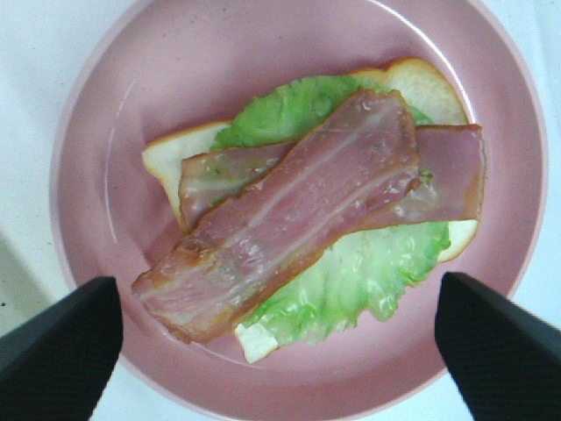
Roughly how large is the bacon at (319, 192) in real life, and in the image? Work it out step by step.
Real size ≈ 13.2 cm
Edge pixels: (160, 320), (411, 119)
Size in pixels = √((411 - 160)² + (320 - 119)²) = 322 px
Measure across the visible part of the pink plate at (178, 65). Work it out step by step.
Real size ≈ 20.8 cm
Edge pixels: (52, 210), (542, 210)
Size in pixels = 542 - 52 = 490 px
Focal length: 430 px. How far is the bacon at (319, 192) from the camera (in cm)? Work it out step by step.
Distance from the camera = focal length × real size / size in pixels = 430 × 13.2 / 322 = 17.6 cm
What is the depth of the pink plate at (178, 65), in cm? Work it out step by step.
Distance from the camera = focal length × real size / size in pixels = 430 × 20.8 / 490 = 18.3 cm
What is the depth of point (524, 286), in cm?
24.8
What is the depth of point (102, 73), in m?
0.16
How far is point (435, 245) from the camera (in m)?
0.20
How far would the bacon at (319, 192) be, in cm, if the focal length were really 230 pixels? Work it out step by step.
Distance from the camera = focal length × real size / size in pixels = 230 × 13.2 / 322 = 9.4 cm
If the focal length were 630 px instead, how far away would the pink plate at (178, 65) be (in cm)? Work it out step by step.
Distance from the camera = focal length × real size / size in pixels = 630 × 20.8 / 490 = 26.7 cm
